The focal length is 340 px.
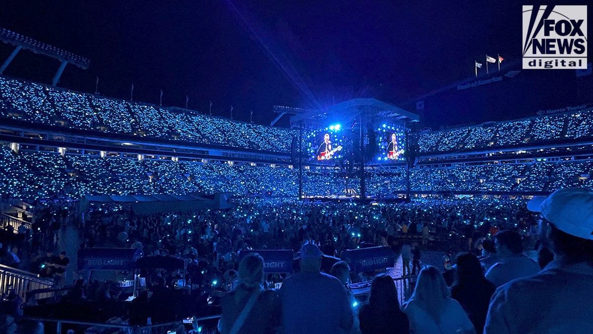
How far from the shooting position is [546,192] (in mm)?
41531

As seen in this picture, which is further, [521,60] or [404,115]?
[521,60]

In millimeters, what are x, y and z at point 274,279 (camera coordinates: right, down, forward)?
(-593, 3026, 9078)

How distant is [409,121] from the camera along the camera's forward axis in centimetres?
4294

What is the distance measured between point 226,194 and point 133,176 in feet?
40.8

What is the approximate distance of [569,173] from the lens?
45.4 meters

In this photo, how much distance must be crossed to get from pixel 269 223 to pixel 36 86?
43271 millimetres

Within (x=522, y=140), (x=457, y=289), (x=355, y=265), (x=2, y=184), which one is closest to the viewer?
(x=457, y=289)

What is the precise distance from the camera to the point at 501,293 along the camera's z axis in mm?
1279

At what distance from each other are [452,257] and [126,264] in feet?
32.2

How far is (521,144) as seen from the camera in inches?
2124

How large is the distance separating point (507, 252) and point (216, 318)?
183 inches

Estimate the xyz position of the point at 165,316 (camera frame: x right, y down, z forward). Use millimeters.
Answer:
(-2083, 2378, 5363)

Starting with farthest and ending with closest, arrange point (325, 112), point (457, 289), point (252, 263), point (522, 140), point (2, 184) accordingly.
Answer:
1. point (522, 140)
2. point (325, 112)
3. point (2, 184)
4. point (457, 289)
5. point (252, 263)

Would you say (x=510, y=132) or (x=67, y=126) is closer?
(x=67, y=126)

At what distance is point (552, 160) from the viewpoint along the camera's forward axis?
50.9 metres

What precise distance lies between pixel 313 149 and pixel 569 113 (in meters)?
44.2

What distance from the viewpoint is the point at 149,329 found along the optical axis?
500 centimetres

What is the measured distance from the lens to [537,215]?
766 inches

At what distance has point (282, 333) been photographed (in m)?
2.61

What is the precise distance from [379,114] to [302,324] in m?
38.9

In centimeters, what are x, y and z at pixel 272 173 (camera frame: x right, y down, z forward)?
(-419, 112, 5881)

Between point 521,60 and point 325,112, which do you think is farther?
point 521,60
